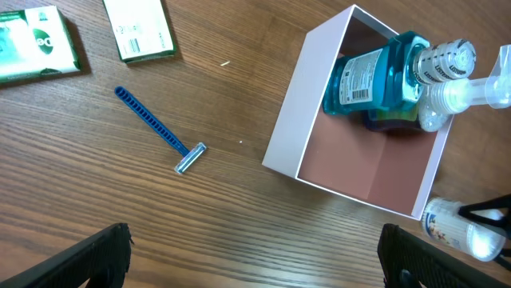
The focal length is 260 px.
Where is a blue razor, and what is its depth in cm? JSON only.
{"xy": [190, 155], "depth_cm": 30.0}
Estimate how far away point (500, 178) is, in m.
0.510
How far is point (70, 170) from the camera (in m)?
0.271
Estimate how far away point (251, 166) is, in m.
0.337
